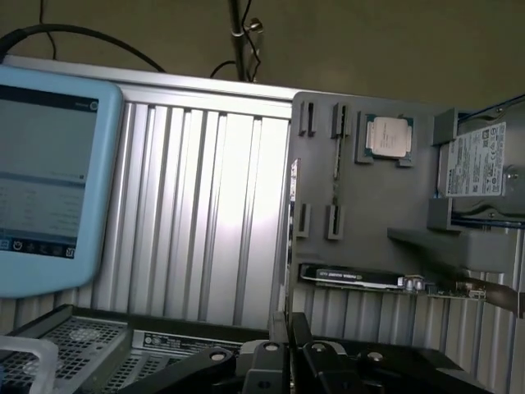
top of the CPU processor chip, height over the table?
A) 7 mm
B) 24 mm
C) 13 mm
B) 24 mm
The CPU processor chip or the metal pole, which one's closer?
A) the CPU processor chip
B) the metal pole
A) the CPU processor chip
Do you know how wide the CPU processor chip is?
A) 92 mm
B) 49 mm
B) 49 mm
